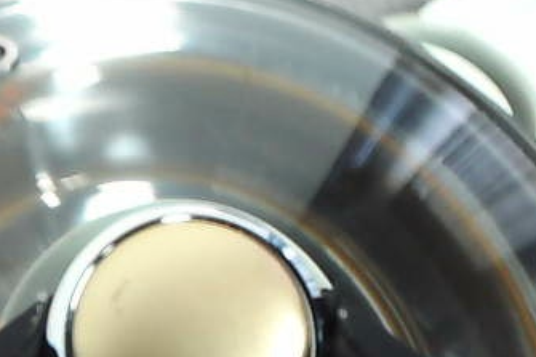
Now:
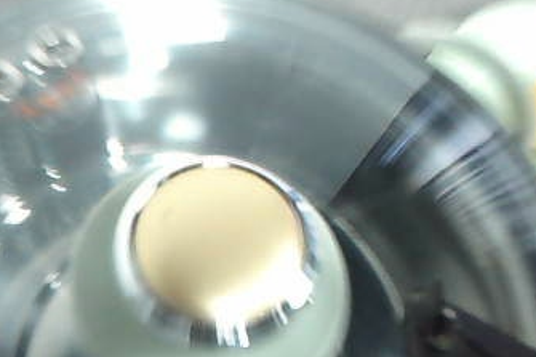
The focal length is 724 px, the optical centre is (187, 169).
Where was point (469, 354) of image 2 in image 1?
on the gripper
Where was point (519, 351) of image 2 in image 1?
on the gripper
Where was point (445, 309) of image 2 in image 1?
on the gripper
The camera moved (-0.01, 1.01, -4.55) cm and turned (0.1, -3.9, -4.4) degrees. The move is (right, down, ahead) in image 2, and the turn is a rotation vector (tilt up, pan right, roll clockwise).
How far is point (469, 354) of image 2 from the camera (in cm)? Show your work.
Same point in image 1: it moves with the camera, so can't triangulate
Depth by eye ≈ 10.8 cm
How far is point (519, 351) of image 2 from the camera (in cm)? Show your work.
Same point in image 1: it moves with the camera, so can't triangulate
Depth by eye ≈ 10.5 cm
